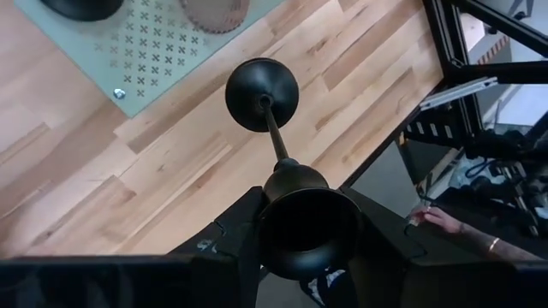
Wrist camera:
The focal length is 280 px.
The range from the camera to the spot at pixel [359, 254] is 8 cm.
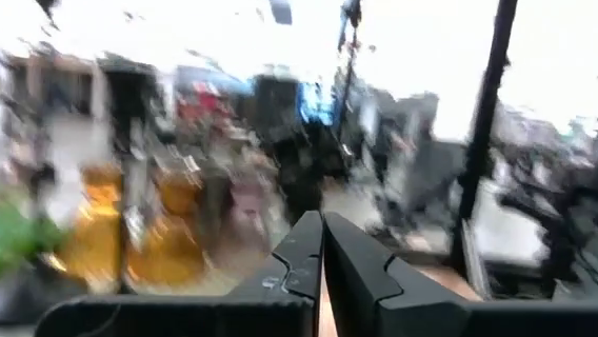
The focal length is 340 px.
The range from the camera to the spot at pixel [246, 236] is 30 cm.
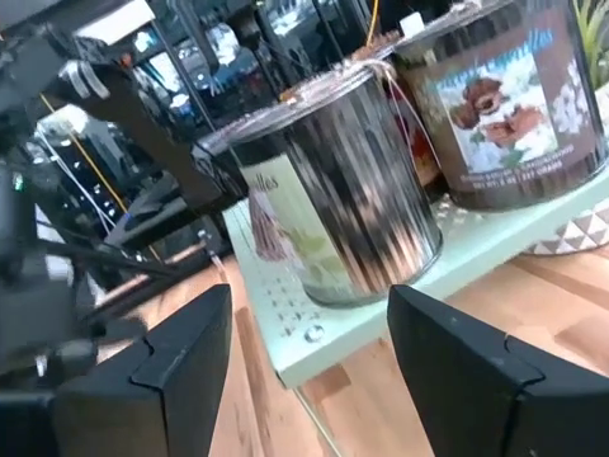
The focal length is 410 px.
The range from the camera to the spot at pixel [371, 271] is 19 cm.
